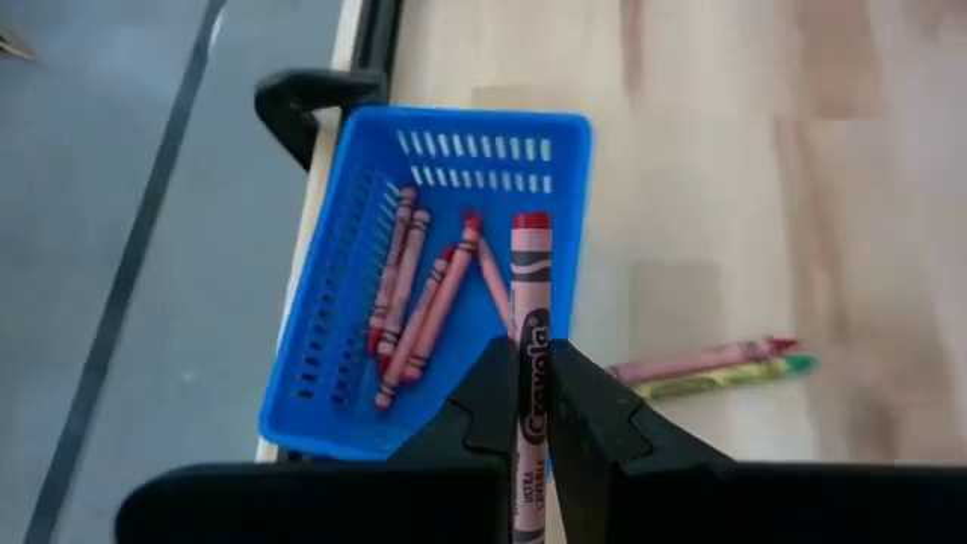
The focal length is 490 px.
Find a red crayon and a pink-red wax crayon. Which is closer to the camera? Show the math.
Red crayon: pixel (532, 224), depth ≈ 10.0 cm
Pink-red wax crayon: pixel (398, 363), depth ≈ 23.6 cm
Depths: 10.0 < 23.6
Answer: red crayon
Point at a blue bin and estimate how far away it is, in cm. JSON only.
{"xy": [499, 163], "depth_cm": 24.2}
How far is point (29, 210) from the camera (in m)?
1.492
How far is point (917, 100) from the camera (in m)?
0.243
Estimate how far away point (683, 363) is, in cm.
22.1
